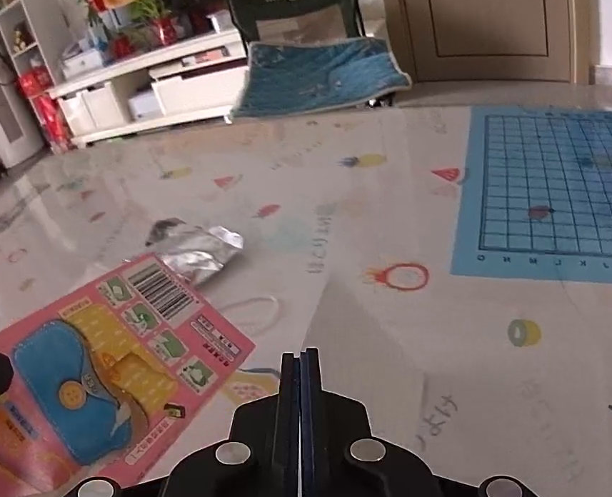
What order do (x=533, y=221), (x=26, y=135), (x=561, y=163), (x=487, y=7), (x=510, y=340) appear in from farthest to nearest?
(x=26, y=135), (x=487, y=7), (x=561, y=163), (x=533, y=221), (x=510, y=340)

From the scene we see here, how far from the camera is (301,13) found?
1.24 meters

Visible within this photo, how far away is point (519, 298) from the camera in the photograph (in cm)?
32.8

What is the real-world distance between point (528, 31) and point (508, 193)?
5.983ft

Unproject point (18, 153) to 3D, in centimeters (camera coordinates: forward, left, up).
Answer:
(270.0, 213.2, 71.9)

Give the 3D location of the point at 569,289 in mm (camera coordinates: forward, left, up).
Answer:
(319, -221, -33)

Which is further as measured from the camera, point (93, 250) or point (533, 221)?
point (93, 250)

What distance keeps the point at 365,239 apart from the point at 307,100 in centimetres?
85.7

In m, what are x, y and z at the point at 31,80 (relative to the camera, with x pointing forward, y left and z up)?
(2.353, 1.819, 1.131)

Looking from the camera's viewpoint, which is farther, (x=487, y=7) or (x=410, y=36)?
(x=410, y=36)

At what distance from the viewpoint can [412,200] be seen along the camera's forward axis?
0.47 metres

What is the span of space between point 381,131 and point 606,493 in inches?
21.15

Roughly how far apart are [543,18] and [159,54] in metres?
1.89

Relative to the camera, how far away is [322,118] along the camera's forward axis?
2.288ft

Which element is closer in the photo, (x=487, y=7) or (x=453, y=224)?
(x=453, y=224)

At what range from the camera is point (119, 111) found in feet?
7.47

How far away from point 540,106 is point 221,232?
510 mm

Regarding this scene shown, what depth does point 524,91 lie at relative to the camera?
5.882 ft

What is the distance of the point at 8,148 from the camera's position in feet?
8.67

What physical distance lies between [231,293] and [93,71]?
2374 mm

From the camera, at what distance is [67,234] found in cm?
60.5

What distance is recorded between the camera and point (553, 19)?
1633mm

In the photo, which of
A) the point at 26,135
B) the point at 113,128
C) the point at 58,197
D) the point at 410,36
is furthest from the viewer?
the point at 26,135
